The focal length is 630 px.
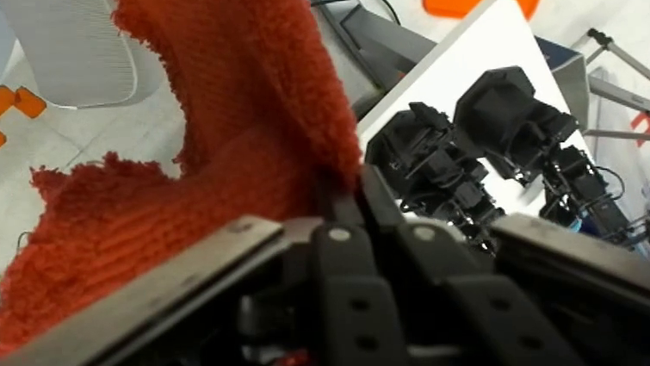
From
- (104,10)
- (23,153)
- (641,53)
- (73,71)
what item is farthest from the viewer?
(641,53)

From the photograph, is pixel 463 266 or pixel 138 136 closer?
pixel 463 266

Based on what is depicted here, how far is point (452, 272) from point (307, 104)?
0.064m

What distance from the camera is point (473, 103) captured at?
95.8 centimetres

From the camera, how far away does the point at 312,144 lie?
17.0 cm

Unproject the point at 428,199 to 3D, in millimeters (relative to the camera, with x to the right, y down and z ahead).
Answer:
(132, 20, 853)

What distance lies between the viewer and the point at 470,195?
820 mm

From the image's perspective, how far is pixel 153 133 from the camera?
4.704ft

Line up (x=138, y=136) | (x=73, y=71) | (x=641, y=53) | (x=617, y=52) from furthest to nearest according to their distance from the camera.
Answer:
(x=641, y=53)
(x=617, y=52)
(x=138, y=136)
(x=73, y=71)

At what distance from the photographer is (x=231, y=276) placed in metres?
0.108

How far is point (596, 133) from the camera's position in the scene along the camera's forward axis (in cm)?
176.9

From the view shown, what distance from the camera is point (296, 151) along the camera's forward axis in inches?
6.84

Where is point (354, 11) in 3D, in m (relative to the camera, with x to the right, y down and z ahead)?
(0.066, -0.397, 1.461)

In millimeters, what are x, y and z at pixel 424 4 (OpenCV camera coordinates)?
(244, -443, 1588)

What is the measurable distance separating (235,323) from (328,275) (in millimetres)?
18

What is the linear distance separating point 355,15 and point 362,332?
4.671ft

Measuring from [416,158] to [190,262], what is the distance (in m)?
0.723

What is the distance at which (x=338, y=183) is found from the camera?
0.165 metres

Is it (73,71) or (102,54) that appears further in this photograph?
(73,71)

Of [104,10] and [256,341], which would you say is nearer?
[256,341]

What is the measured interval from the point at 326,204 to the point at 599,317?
6.1cm

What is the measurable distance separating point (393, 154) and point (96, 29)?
0.468 m

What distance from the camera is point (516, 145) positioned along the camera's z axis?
3.017 ft
